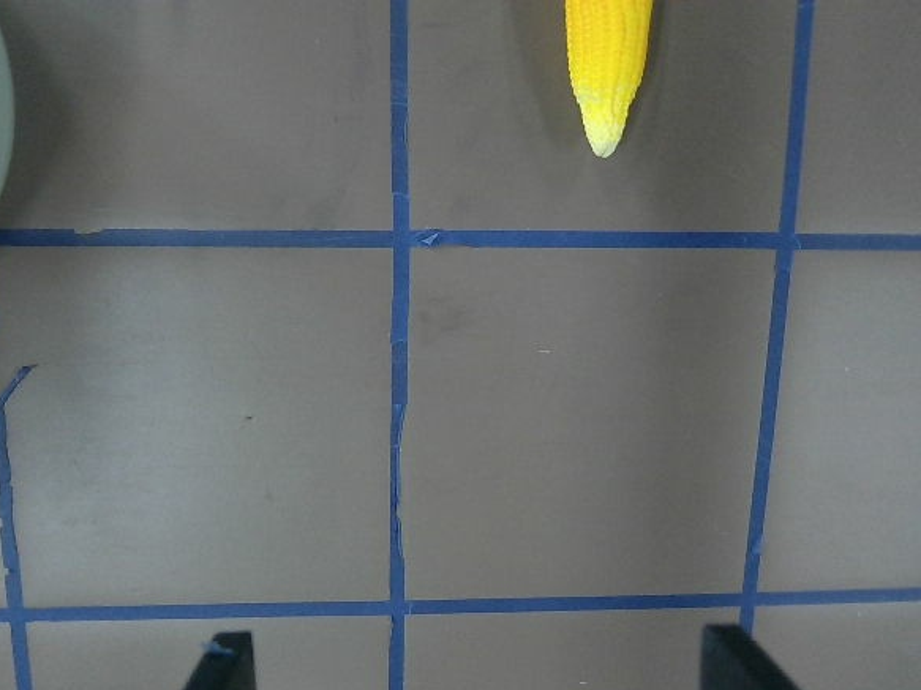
Query: What's the z-distance of the corn at x=607, y=30 from the camera? Answer in centimeters.
Result: 38.4
Query: How far do I need to slide sideways to line up with the corn at x=607, y=30? Answer in centimeters. Use signs: + is right.
Result: 8.6
Query: Along the gripper frame's vertical axis, how far is the corn at x=607, y=30 from where the gripper points? Answer in centimeters. Use signs: + is down.
Result: -21.4
